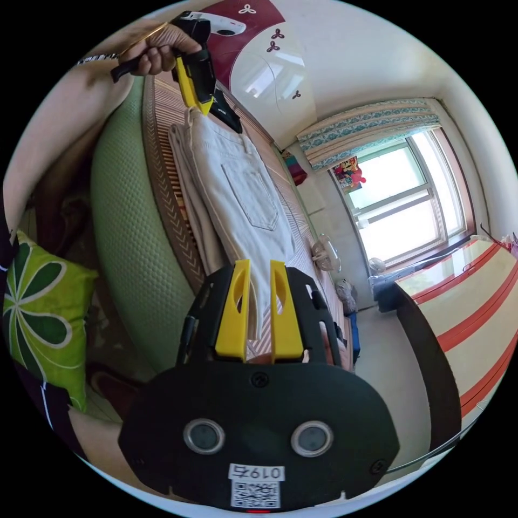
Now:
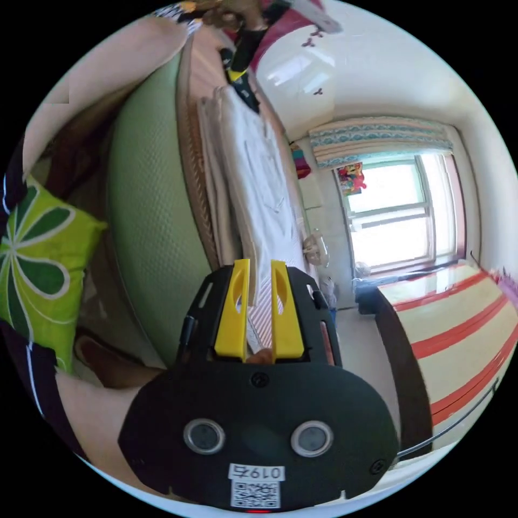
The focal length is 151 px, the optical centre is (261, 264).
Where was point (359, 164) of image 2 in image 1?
[354, 159]
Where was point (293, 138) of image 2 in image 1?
[283, 146]
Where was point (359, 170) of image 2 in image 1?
[354, 164]
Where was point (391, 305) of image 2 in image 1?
[411, 298]
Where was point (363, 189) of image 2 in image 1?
[363, 183]
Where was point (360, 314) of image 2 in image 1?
[380, 313]
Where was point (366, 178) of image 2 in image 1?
[364, 172]
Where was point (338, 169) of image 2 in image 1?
[334, 168]
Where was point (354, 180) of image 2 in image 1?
[352, 176]
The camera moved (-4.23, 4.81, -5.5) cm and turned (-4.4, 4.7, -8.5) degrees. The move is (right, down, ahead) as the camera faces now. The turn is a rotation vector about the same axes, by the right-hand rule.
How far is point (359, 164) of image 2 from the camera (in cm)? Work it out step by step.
Match in image 1: (354, 159)
Lens distortion: too large to triangulate
Depth by eye: about 240.1 cm
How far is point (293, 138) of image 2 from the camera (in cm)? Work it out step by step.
Match in image 1: (283, 146)
Lens distortion: too large to triangulate
Depth by eye: about 240.1 cm
